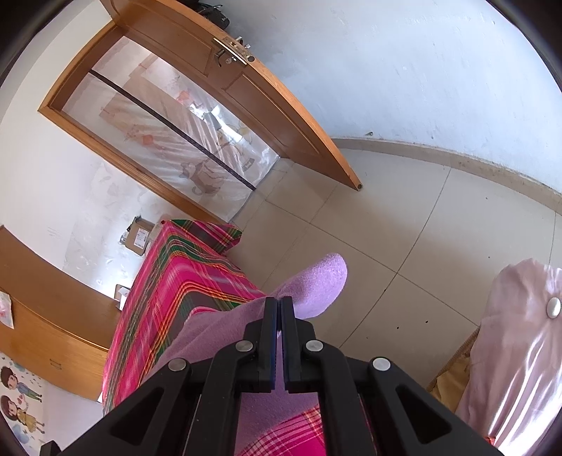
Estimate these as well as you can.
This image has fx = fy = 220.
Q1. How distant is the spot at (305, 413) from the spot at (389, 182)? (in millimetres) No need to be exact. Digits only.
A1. 1071

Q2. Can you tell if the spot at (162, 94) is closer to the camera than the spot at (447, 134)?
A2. no

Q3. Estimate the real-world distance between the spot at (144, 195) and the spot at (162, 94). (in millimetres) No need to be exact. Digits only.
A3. 846

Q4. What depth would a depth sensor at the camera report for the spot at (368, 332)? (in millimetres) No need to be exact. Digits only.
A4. 710

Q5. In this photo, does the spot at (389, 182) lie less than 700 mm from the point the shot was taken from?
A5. no

